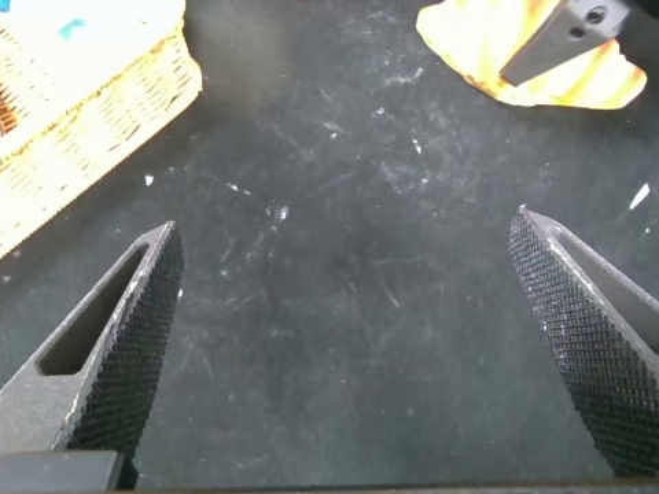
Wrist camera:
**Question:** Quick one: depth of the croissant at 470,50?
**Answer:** 30.2 centimeters

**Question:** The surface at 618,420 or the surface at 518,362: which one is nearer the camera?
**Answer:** The surface at 618,420

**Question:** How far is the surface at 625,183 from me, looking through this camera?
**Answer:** 30.0 centimeters

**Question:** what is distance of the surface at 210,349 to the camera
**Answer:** 24.9 centimeters

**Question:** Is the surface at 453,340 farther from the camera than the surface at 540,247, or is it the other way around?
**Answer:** The surface at 453,340

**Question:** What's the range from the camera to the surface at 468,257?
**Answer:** 27.6 centimeters

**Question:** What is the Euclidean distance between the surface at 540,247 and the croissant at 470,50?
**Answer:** 24.0 centimeters

